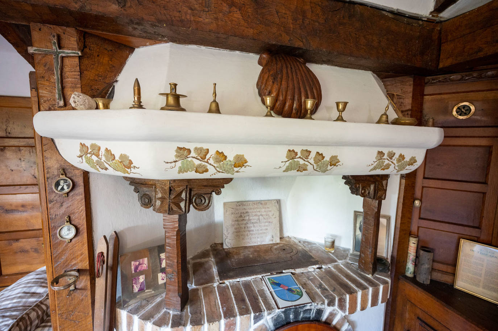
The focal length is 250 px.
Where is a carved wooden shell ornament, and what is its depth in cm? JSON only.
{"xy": [287, 84], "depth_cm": 104.0}
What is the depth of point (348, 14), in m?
1.095
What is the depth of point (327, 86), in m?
1.192
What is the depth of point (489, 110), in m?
1.244
